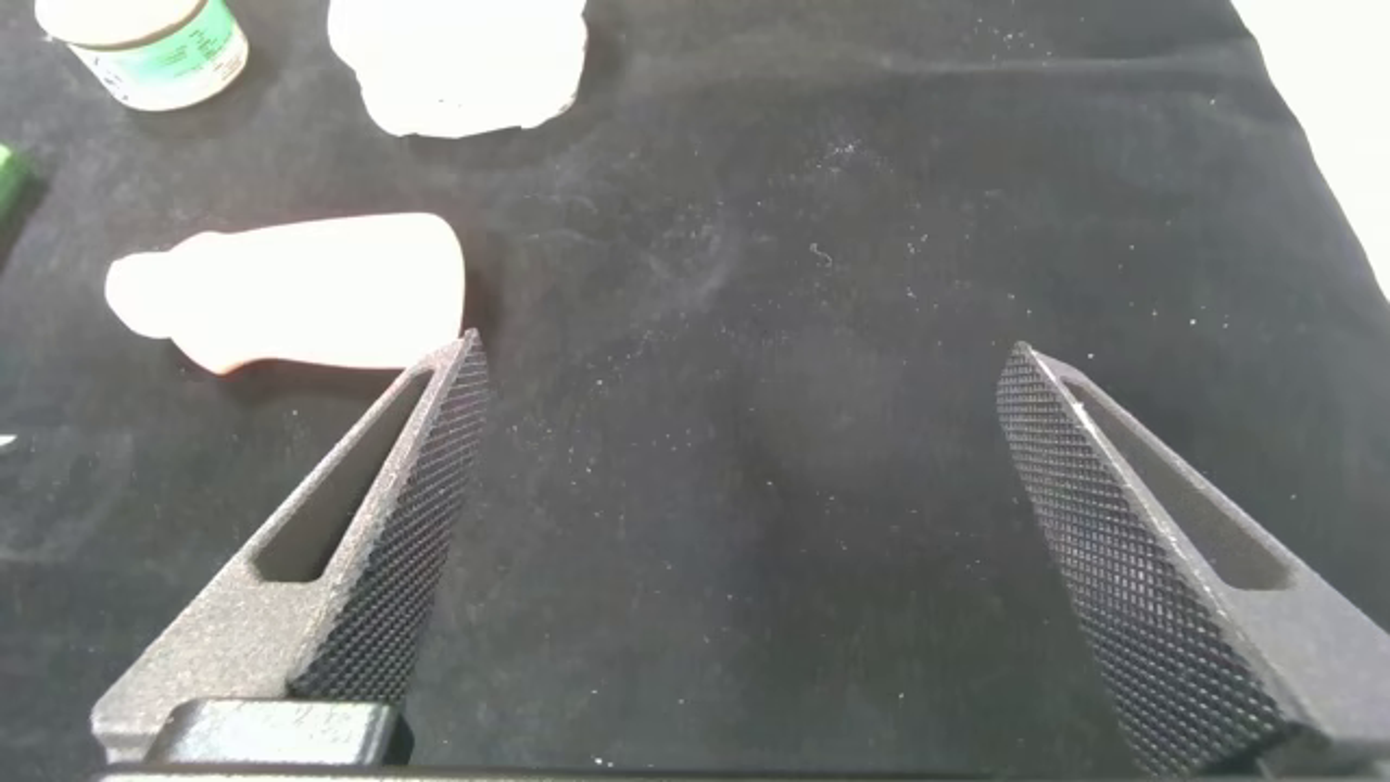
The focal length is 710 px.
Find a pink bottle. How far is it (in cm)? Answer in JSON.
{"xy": [294, 289], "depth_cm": 22.7}
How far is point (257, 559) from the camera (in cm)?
8.4
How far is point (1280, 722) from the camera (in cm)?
6.8
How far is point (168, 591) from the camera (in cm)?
21.2
